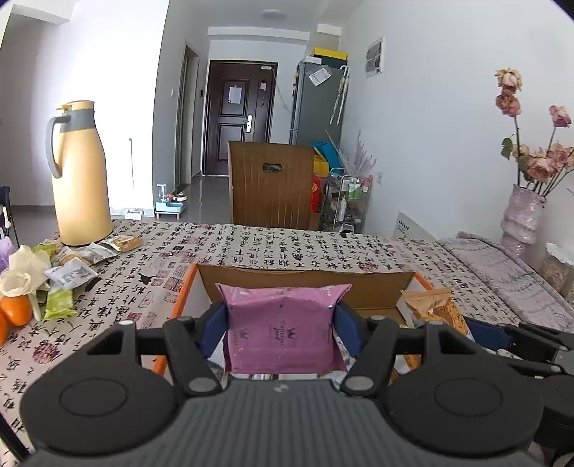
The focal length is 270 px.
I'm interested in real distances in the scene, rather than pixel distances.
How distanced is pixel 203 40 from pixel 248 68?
959mm

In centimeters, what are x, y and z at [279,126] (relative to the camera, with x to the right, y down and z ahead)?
(-4.8, -196.1, 437.1)

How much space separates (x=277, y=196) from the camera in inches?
45.96

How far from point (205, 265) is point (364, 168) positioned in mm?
2070

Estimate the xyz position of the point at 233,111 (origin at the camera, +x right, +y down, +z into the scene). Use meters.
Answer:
(-0.840, -2.220, 4.213)

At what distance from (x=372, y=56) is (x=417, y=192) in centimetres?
139.2

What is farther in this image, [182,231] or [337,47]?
[337,47]

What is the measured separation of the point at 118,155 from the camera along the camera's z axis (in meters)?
2.286

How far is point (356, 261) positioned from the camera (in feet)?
1.787

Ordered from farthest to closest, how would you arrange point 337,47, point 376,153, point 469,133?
point 337,47
point 376,153
point 469,133

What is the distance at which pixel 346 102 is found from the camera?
8.648 feet

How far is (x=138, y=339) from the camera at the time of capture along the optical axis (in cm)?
8.4

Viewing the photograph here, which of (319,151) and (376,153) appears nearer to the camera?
(376,153)

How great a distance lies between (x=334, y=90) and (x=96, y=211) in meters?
2.850

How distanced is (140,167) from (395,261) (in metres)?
2.603

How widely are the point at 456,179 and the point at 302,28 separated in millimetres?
3772

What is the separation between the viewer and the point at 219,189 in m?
3.711

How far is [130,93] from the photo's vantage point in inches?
80.41

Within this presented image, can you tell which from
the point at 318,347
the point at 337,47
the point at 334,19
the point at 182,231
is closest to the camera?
the point at 318,347

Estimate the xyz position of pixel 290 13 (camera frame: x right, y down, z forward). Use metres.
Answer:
(0.110, -3.122, 2.709)

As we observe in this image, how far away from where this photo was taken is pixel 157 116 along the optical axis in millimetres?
2315

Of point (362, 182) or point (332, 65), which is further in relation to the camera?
point (332, 65)

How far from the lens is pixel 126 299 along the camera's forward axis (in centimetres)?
34.6
